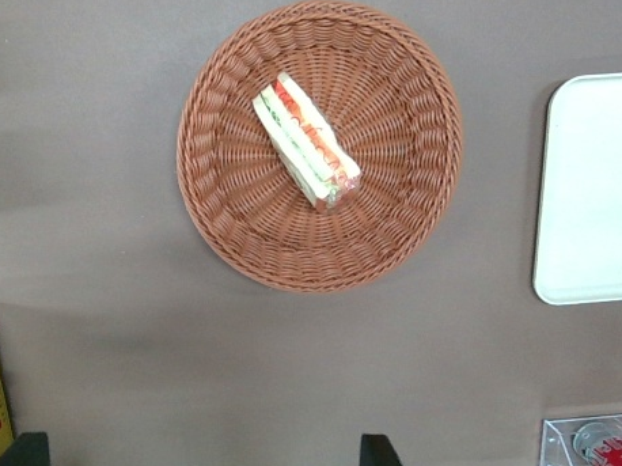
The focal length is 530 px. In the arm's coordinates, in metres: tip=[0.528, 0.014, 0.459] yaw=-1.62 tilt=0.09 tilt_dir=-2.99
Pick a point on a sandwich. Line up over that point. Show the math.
Sandwich: pixel (307, 141)
Spot straight below the gripper: (227, 221)
Gap right in the picture ≈ 0.077 m
Gap up in the picture ≈ 0.086 m
Picture right, in the arm's axes = (cos(yaw), sin(yaw)) = (cos(-1.62), sin(-1.62)) = (-0.049, -0.999)
Picture up, in the arm's axes = (-sin(yaw), cos(yaw)) = (0.999, -0.049)
Move = gap right × picture right + gap up × picture up = 0.077 × (-0.049, -0.999) + 0.086 × (0.999, -0.049) = (0.082, -0.081) m
New position = tip + move = (0.528, 0.014) + (0.082, -0.081) = (0.610, -0.067) m
Distance to move = √(0.082² + (-0.081)²) = 0.115 m
Lined up before the move (within 0.02 m)? 0.115 ≥ 0.02, so no
